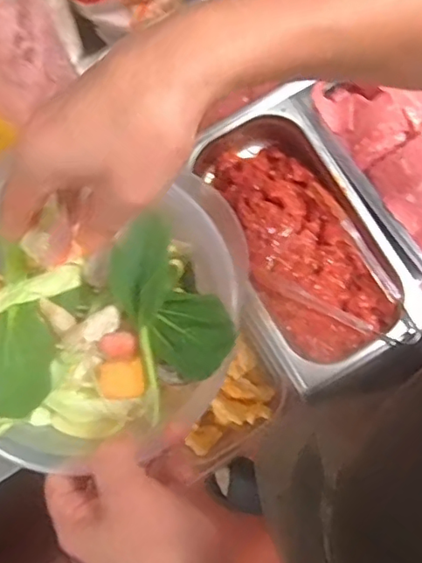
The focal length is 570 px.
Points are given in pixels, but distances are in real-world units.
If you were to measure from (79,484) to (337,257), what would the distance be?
1.311ft

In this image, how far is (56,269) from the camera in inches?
17.52

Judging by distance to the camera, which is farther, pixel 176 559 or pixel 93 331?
pixel 93 331

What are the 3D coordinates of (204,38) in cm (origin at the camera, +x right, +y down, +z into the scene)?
(-0.3, -11.2, 26.1)

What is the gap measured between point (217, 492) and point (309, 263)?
0.84 meters

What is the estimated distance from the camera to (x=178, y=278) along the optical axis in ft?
1.49

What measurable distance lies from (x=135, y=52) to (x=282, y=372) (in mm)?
449

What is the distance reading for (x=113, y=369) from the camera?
16.30 inches

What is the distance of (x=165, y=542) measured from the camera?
0.34 metres

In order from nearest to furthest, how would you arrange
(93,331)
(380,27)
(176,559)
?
(380,27)
(176,559)
(93,331)

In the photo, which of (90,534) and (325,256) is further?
(325,256)

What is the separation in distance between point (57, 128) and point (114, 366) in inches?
7.59

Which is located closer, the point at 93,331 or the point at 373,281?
the point at 93,331

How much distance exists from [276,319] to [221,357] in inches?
10.01

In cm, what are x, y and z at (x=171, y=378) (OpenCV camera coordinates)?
(-2.9, 7.1, 42.0)

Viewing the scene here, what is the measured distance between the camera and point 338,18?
10.64 inches

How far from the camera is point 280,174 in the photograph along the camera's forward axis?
27.76 inches

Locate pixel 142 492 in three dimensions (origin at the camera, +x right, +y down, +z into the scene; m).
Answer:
(-0.042, 0.130, 0.353)

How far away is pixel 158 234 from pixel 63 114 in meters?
0.15

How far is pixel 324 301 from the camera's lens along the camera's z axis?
0.64 m

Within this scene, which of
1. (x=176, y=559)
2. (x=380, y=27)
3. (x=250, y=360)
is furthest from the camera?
(x=250, y=360)

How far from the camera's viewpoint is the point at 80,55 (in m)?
0.69

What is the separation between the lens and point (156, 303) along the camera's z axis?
16.46 inches
